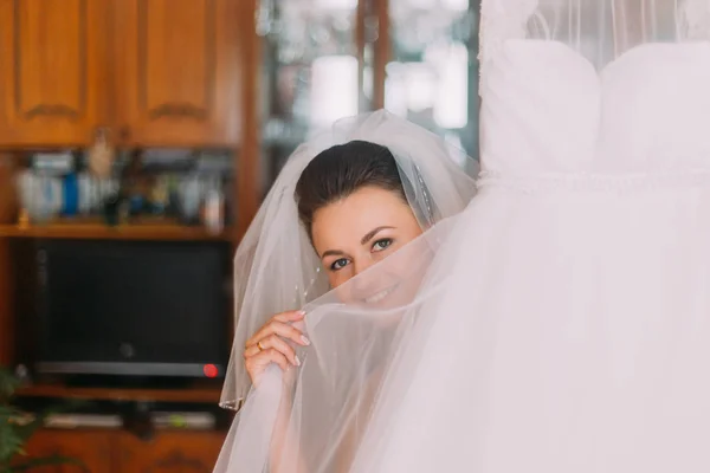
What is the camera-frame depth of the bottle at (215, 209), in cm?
253.3
